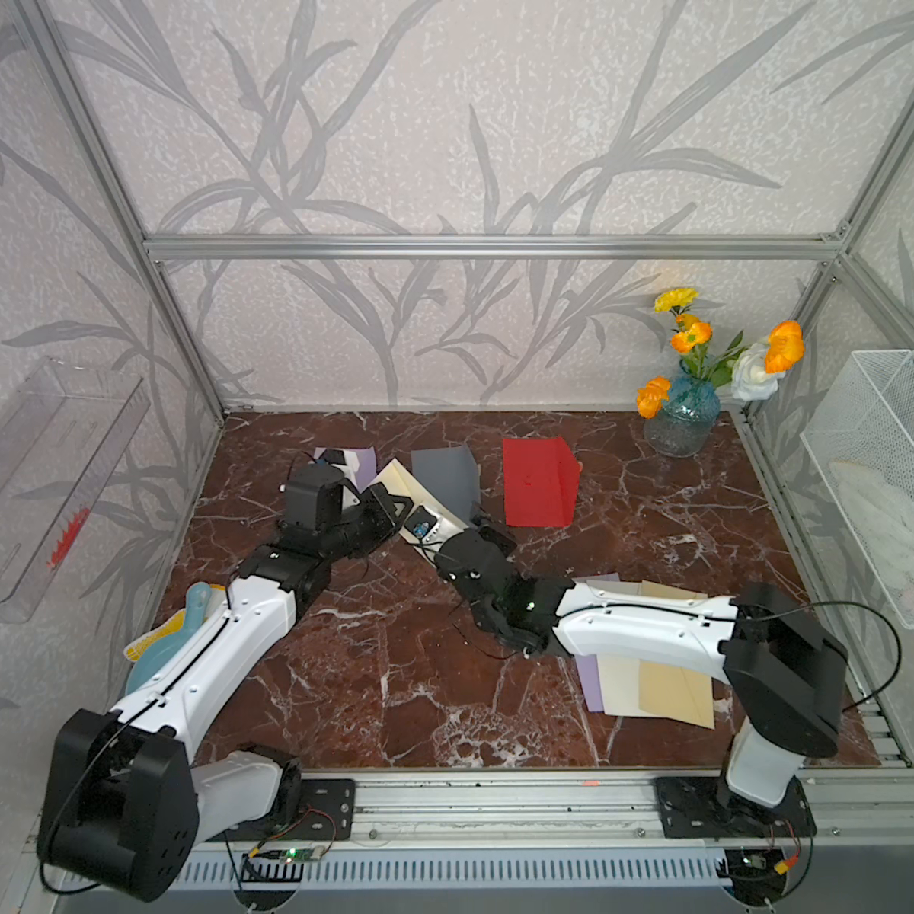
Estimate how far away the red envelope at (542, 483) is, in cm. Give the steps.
Actual size ≈ 14.7 cm
Opposite edges: (504, 485), (579, 481)
Size in the image = √((579 − 504)² + (485 − 481)²) = 75 px
Focal length ≈ 560 px
Depth = focal length × actual size / size in the image = 560 × 14.7 / 75 = 109.8 cm
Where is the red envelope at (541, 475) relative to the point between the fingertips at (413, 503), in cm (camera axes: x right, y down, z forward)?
23.1, -3.2, 29.9
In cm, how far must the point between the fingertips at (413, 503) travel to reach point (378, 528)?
10.3
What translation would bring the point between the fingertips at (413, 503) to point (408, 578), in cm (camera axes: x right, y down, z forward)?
-2.2, 14.2, 15.3
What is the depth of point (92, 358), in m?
0.868
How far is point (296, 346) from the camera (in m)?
1.147
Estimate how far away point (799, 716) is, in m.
0.443
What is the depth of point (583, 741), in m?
0.810
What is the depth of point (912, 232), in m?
0.841
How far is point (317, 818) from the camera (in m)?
0.738
